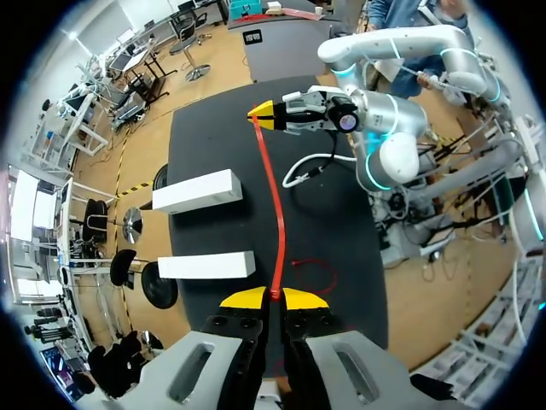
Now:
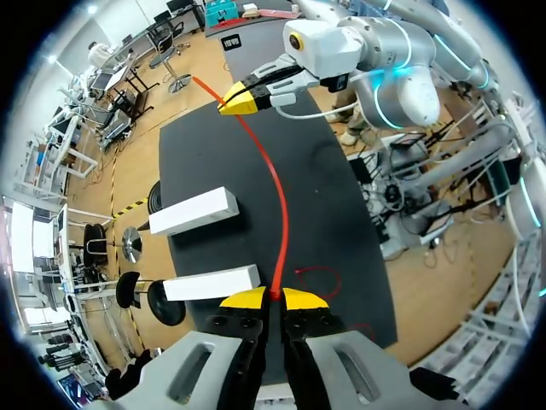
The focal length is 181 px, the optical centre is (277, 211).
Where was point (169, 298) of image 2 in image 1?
[162, 276]
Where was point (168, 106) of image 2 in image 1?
[184, 93]
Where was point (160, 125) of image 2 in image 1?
[174, 109]
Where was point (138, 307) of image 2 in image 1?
[131, 287]
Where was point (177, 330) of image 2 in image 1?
[168, 314]
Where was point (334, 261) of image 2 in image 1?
[332, 257]
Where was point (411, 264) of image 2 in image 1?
[409, 275]
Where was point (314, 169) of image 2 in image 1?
[321, 164]
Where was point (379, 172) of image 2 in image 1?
hidden
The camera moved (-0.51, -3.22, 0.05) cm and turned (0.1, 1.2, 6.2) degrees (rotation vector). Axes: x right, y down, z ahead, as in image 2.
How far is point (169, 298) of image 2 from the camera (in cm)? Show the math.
Match in image 1: (162, 276)
Lens distortion: too large to triangulate
Depth by eye ≈ 42.2 cm
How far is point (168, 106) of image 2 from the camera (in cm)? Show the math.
Match in image 1: (184, 93)
Lens distortion: too large to triangulate
Depth by eye ≈ 167.5 cm
